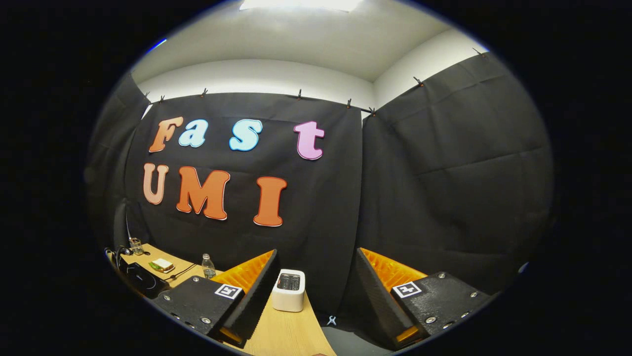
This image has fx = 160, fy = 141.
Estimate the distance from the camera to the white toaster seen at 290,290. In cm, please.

41.4 cm

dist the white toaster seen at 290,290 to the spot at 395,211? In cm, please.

59.8 cm

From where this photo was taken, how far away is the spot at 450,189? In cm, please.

43.3 cm

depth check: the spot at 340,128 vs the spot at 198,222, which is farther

The spot at 340,128

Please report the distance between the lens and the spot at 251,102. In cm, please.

90.0 cm

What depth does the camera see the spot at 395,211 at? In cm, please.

68.0 cm

